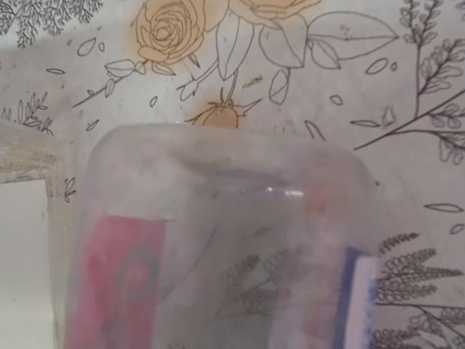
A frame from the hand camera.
the spot at pixel <432, 340> vs the spot at pixel <175, 38>, which is further away
Return JSON. -> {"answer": "spot at pixel <175, 38>"}
Depth estimate for the spot at pixel <297, 60>, please. [mm] Return JSON. -> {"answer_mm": 138}
In the actual world, the spot at pixel <175, 38> is how far from the spot at pixel <25, 98> in mm? Return JSON. -> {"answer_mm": 64}
Depth check: which is nearer the camera, the spot at pixel <25, 98> or the spot at pixel <307, 130>? Return JSON. -> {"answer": "spot at pixel <307, 130>"}
What is the depth value of the spot at pixel <399, 124> in mm? Return JSON. -> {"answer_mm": 128}
Let me know the depth of the spot at pixel <59, 154>. [mm] Return JSON. -> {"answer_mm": 155}
Give the 3D distance separating the spot at pixel <59, 154> and the spot at pixel <432, 340>. [mm] Return JSON. -> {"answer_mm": 134}
